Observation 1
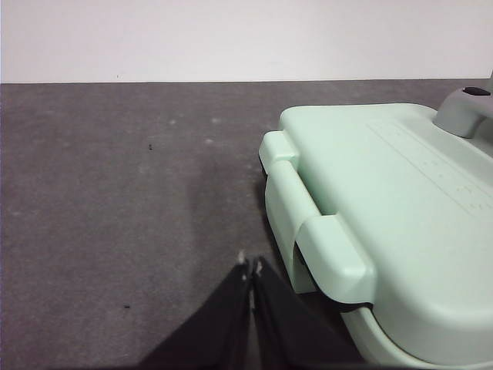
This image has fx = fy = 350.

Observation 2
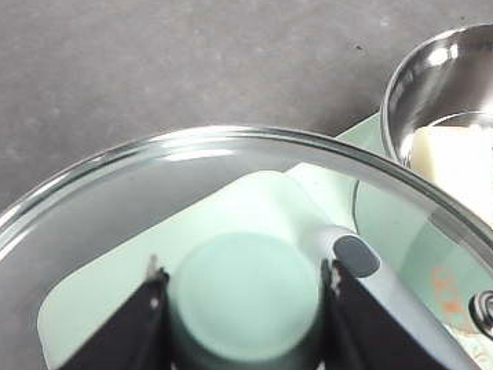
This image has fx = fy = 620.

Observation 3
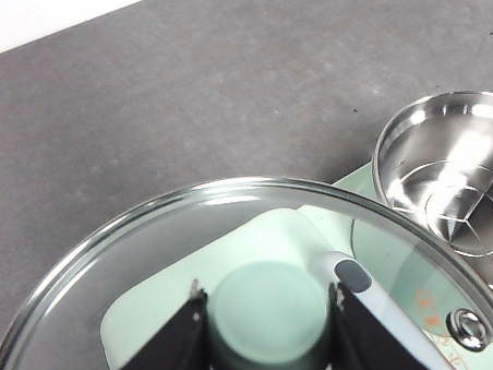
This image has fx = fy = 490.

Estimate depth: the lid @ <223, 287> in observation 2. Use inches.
4.2 inches
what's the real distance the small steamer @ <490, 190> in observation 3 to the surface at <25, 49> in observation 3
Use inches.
20.0 inches
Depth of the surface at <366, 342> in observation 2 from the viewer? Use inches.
3.6 inches
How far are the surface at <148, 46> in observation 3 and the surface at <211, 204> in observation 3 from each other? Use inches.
17.6 inches
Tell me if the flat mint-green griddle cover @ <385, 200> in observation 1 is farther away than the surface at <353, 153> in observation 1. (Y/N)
N
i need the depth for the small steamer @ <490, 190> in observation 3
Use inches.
15.0 inches
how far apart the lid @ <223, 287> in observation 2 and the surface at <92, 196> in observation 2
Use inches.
3.2 inches
